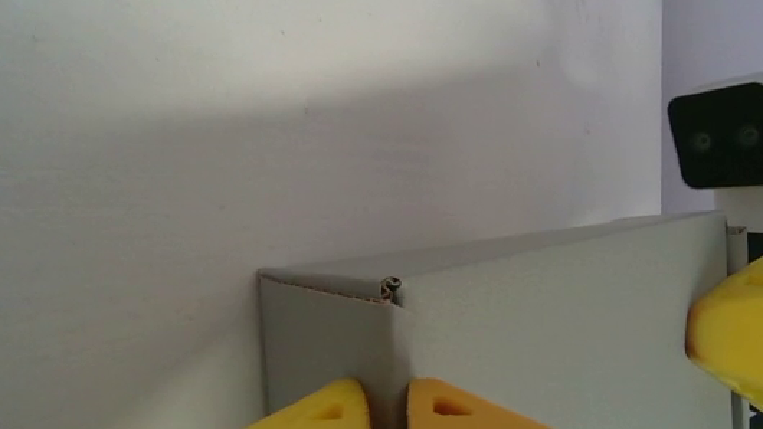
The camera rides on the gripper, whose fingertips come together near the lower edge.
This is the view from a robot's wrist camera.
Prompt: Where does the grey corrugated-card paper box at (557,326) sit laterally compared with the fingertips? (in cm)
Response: right: 3.5 centimeters

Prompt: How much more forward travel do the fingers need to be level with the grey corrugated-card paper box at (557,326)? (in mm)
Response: around 26 millimeters

